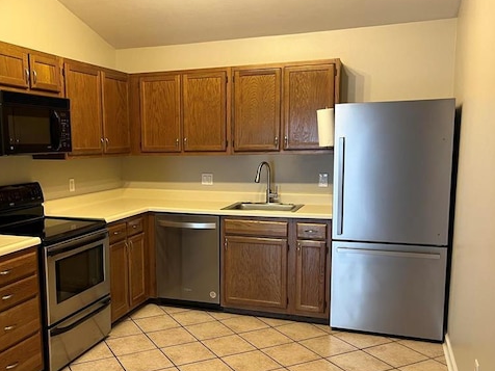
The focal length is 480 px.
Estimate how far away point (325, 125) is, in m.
3.707
